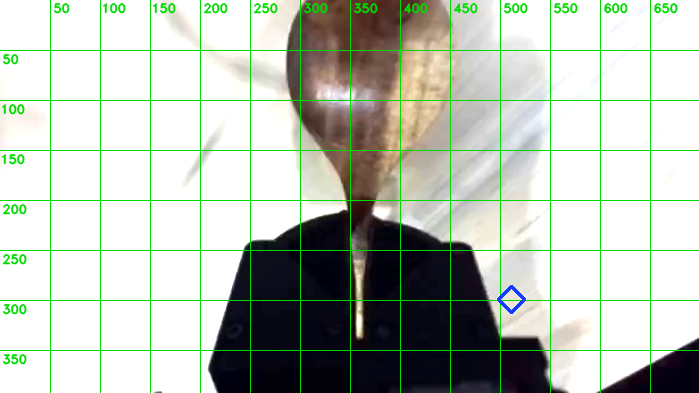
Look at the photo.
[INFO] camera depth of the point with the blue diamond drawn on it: 27.2 centimeters
